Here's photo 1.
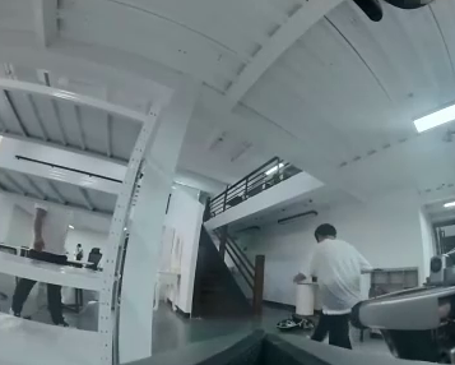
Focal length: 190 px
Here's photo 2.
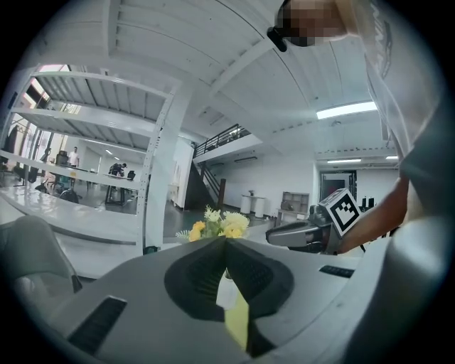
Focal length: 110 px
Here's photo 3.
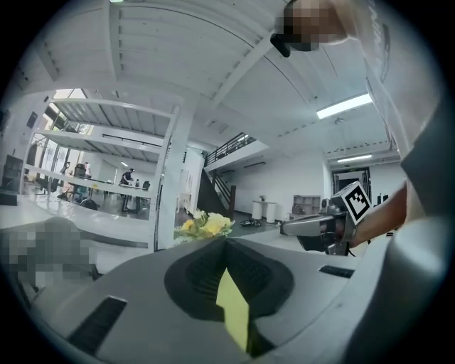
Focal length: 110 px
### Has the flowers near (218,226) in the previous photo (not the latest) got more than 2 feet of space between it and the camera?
Nope.

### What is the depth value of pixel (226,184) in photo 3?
20.6 feet.

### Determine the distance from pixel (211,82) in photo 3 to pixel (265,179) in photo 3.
13.1 feet.

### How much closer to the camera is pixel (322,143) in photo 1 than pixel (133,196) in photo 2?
3.5 feet.

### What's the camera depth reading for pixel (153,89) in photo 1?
6.2 feet.

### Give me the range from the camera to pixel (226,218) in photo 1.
18.9 feet.

